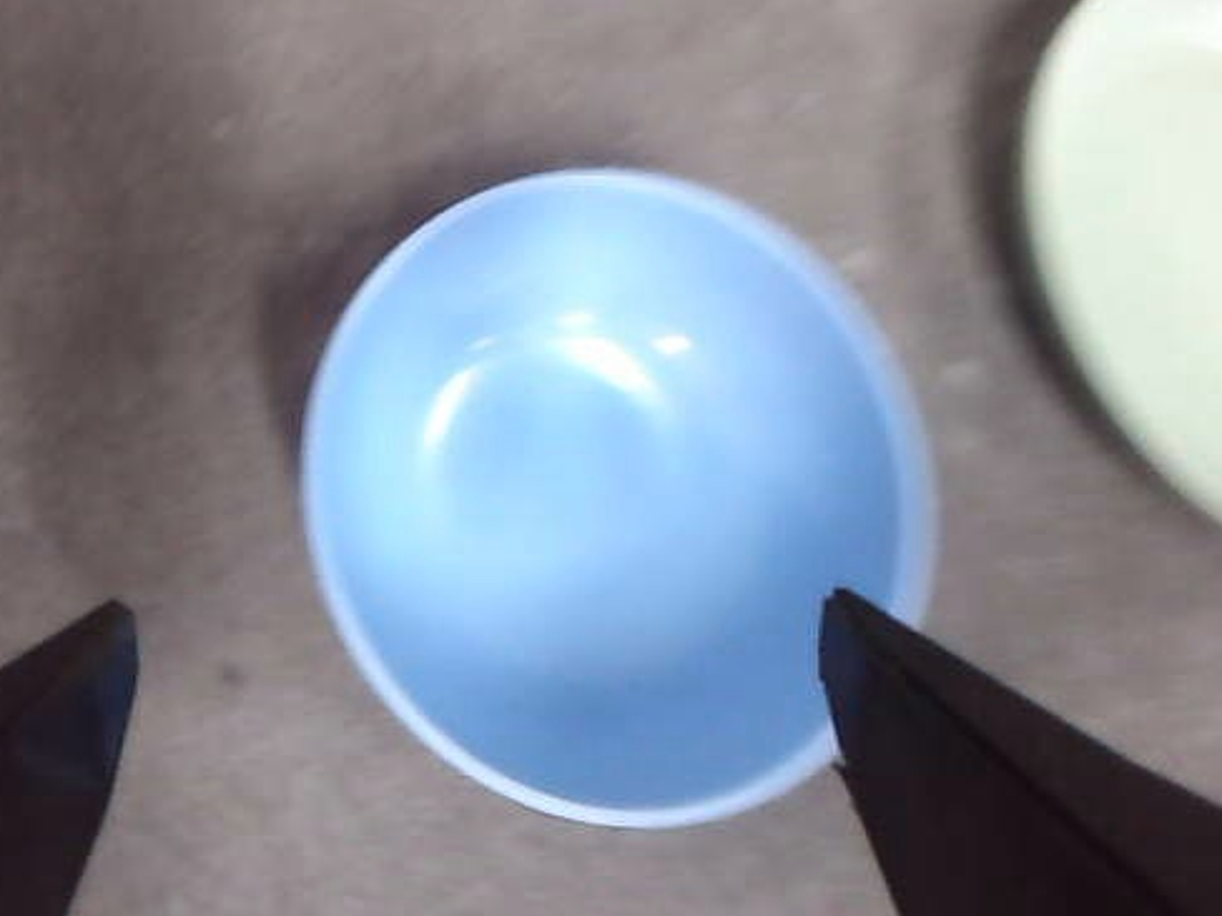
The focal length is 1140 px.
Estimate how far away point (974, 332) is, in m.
0.33
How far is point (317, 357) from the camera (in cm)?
28.7
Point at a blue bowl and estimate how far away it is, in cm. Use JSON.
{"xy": [616, 490], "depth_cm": 28.4}
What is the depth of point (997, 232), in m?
0.34
